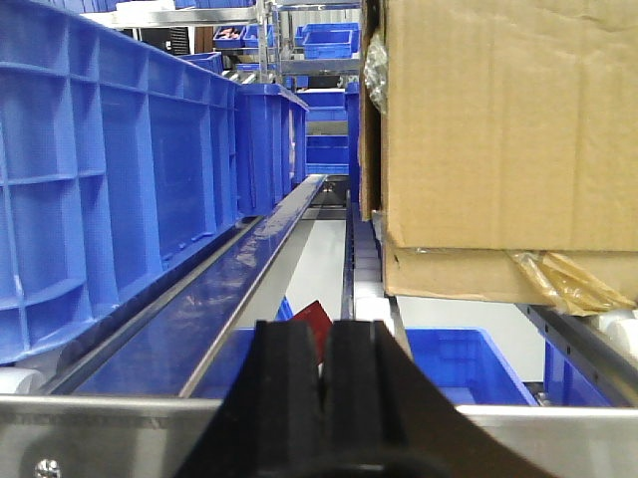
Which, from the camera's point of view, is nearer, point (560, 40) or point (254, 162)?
point (560, 40)

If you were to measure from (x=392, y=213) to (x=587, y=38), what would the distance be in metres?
0.137

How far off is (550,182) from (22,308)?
280 millimetres

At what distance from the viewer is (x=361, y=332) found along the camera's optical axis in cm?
10.5

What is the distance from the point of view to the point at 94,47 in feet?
0.893

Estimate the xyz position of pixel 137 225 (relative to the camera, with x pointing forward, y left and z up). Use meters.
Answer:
(0.325, 0.117, -0.001)

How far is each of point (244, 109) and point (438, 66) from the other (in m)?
0.357

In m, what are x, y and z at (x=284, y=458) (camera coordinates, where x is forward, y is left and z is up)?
(0.069, 0.004, -0.032)

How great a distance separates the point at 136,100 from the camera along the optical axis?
328mm

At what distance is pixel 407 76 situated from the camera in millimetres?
279

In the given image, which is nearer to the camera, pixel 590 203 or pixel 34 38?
pixel 34 38

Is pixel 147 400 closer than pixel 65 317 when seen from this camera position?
Yes

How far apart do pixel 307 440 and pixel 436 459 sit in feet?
0.061

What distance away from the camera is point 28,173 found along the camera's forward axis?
0.225 m

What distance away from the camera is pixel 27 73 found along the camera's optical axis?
22.2 centimetres

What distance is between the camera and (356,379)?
0.293ft

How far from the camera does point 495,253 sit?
0.298 metres
